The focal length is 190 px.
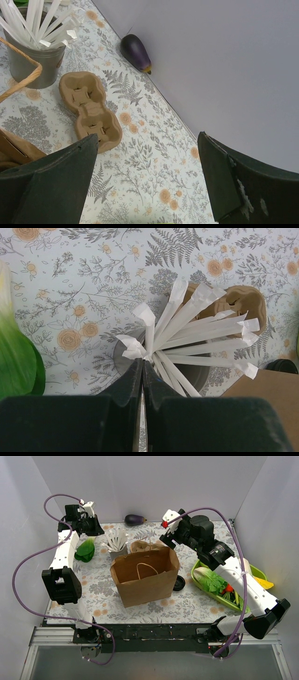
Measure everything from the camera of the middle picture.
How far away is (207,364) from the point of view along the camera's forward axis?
0.808ft

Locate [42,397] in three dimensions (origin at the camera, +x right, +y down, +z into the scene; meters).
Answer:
(-0.019, 0.010, 0.033)

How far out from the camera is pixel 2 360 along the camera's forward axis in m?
0.245

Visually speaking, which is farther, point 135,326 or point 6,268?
point 135,326

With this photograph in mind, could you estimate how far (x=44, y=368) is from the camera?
29.5cm

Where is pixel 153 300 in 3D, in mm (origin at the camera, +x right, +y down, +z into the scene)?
(8, -82, 390)

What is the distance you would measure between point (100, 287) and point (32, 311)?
0.124 m

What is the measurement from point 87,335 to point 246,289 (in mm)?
330

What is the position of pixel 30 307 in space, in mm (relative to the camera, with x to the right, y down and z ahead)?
(-204, -56, 314)

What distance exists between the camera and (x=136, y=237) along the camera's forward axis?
1.254ft

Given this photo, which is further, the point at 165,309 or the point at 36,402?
the point at 165,309

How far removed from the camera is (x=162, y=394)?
0.080 meters

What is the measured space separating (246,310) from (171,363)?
0.259 meters

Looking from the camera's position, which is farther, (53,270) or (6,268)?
(53,270)

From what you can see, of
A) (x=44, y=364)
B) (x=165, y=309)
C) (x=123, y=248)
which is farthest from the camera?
(x=123, y=248)

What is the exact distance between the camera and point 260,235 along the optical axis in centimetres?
49.7

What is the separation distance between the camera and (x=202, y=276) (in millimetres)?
433

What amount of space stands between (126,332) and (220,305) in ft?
0.629

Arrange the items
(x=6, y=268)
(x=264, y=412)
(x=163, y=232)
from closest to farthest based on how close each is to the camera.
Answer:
(x=264, y=412), (x=6, y=268), (x=163, y=232)

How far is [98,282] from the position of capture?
35.4 centimetres

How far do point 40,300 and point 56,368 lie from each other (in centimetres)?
12.1

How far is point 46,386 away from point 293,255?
69.9 cm

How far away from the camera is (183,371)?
28.9 cm
